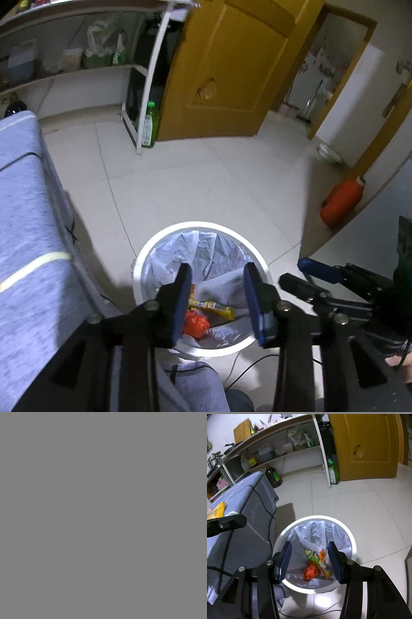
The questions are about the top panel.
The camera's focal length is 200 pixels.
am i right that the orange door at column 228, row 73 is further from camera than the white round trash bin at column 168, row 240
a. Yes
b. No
a. Yes
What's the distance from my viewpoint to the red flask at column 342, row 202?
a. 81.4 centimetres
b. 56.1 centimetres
a. 81.4 centimetres
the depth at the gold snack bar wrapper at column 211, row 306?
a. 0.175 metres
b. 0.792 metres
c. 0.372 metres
c. 0.372 metres
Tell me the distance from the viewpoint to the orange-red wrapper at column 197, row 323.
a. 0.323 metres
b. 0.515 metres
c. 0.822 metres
a. 0.323 metres
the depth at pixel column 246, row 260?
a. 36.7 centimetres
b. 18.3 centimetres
a. 36.7 centimetres
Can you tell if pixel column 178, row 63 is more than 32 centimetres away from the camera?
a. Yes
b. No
a. Yes
